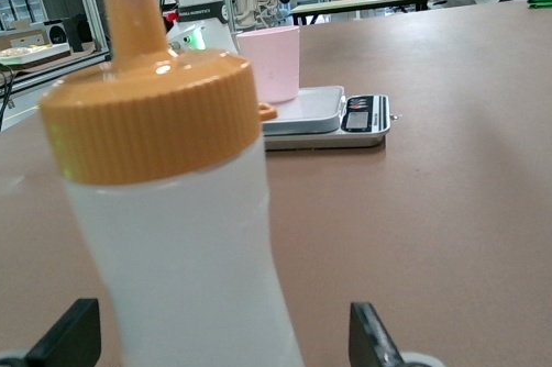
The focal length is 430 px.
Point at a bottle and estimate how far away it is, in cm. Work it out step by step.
Location: (178, 254)
Endpoints: (68, 194), (261, 136)
Apparent span = sqrt((261 - 68)**2 + (194 - 136)**2) = 202 px
Physical span ~ 4.7 cm
Distance from the camera = focal length * physical span / apparent span = 430 * 4.7 / 202 = 10.0 cm
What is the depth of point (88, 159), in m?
0.09
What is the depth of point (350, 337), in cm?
14.6
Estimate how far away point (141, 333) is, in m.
0.11
